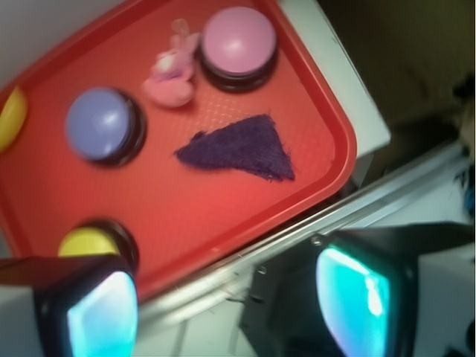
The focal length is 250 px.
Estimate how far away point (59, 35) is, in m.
0.28
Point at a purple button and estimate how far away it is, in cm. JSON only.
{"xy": [98, 123], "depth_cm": 24.4}
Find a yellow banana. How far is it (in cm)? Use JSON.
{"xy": [13, 113], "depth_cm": 27.6}
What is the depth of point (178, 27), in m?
0.28
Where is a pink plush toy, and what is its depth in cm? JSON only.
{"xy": [167, 85], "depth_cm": 24.7}
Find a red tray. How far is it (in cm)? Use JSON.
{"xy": [187, 216], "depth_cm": 27.2}
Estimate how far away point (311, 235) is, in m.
0.24
